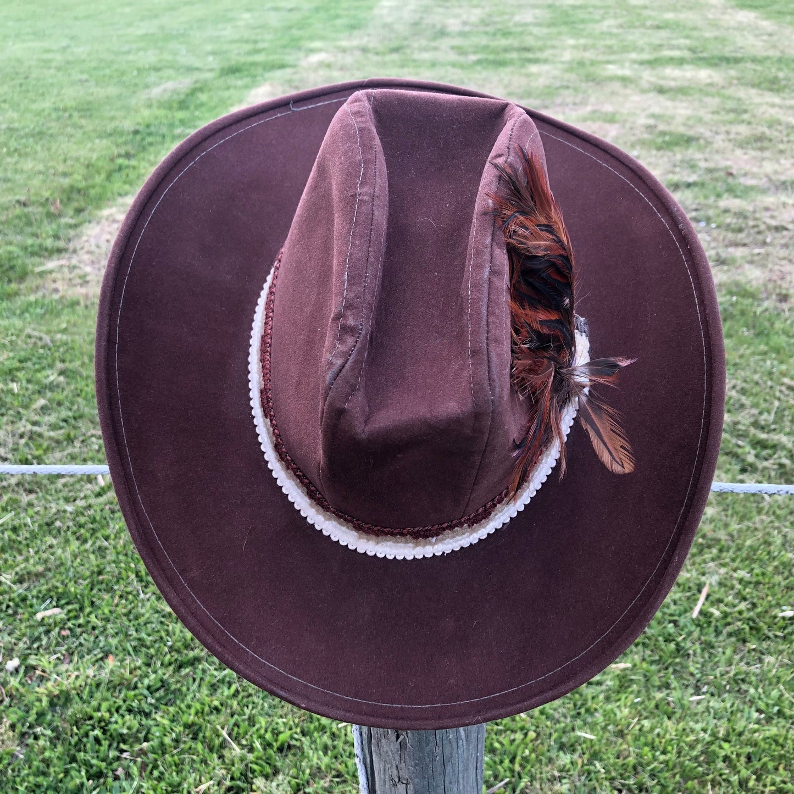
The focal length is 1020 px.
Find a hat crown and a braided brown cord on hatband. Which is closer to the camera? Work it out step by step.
Hat crown: pixel (399, 311), depth ≈ 50.2 cm
Braided brown cord on hatband: pixel (305, 479), depth ≈ 55.3 cm
Compare the depths: 50.2 < 55.3
Answer: hat crown
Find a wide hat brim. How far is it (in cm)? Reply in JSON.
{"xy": [334, 589], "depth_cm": 55.4}
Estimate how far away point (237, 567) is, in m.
0.56
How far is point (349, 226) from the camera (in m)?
0.49
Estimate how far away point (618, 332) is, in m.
0.59
